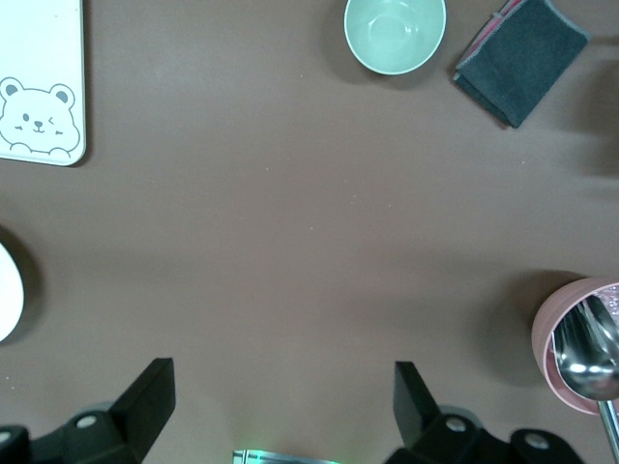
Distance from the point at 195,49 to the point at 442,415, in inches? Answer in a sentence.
The estimated distance from the point at 195,49 to the point at 442,415 is 21.0 inches.
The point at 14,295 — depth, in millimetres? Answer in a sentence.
The distance from the camera to the point at 14,295 is 562 millimetres.
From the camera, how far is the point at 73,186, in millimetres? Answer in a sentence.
The distance between the lens and the point at 73,186 is 549 millimetres.
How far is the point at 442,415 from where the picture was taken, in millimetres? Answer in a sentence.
The distance from the camera to the point at 442,415 is 110 millimetres.
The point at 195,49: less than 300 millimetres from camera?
no
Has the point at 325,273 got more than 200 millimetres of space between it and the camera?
yes
